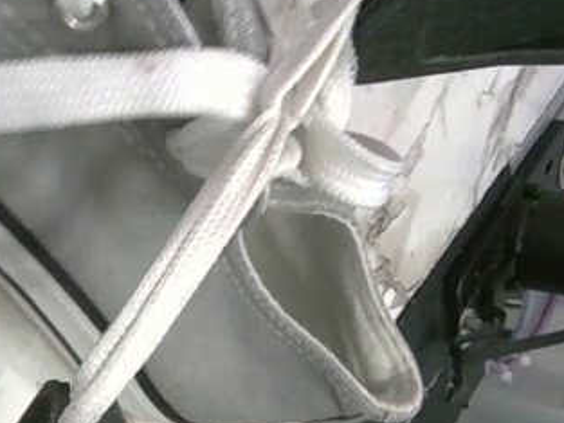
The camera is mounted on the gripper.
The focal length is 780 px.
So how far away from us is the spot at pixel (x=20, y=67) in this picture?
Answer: The camera is 11.8 centimeters from the spot at pixel (x=20, y=67).
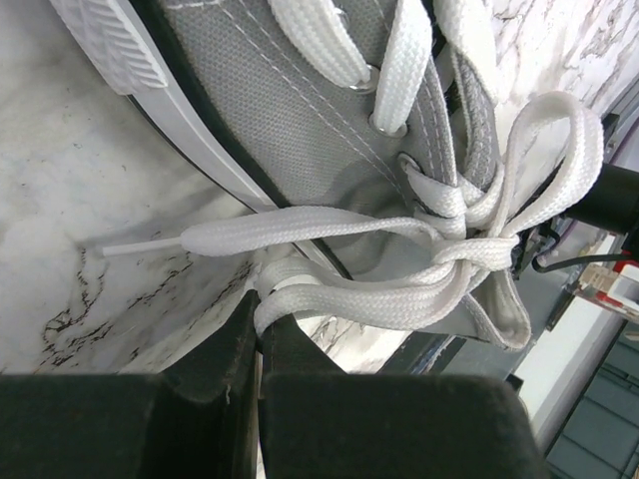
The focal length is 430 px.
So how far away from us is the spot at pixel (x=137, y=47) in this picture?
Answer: The camera is 7.1 centimeters from the spot at pixel (x=137, y=47).
